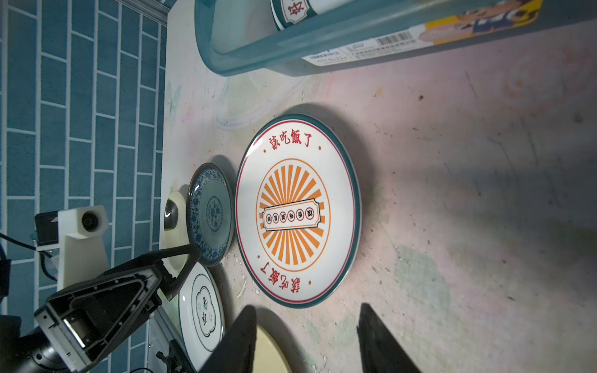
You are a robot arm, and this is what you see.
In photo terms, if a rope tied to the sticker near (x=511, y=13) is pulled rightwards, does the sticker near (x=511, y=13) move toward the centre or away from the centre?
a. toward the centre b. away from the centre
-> b. away from the centre
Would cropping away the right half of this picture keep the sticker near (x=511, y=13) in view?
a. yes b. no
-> b. no
